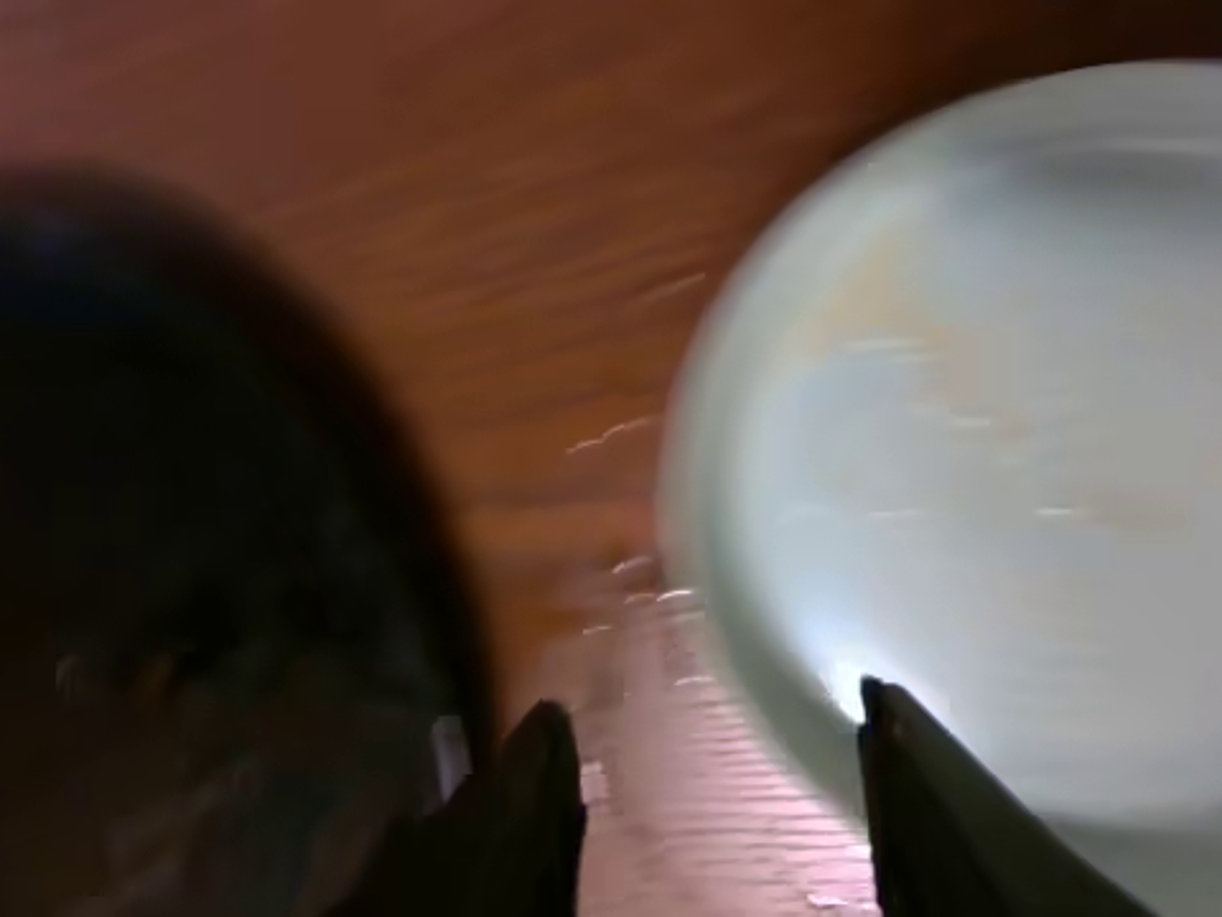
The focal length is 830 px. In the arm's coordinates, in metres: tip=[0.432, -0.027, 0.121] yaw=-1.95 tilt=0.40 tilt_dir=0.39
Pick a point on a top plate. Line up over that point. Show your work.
Top plate: at (1113, 485)
Where the gripper would land: (837, 522)
Error right in the image ≈ 0.064 m
Error up in the image ≈ 0.014 m
Image right, in the arm's axes = (cos(yaw), sin(yaw)) = (cos(-1.95), sin(-1.95)) = (-0.370, -0.929)
Image up, in the arm's axes = (-sin(yaw), cos(yaw)) = (0.929, -0.370)
Move = error right × image right + error up × image up = 0.064 × (-0.370, -0.929) + 0.014 × (0.929, -0.370) = (-0.011, -0.065) m
Target = tip + move = (0.432, -0.027) + (-0.011, -0.065) = (0.421, -0.092) m
Length of the move = √((-0.011)² + (-0.065)²) = 0.066 m
Already lined up (within 0.02 m)? 0.066 ≥ 0.02, so no
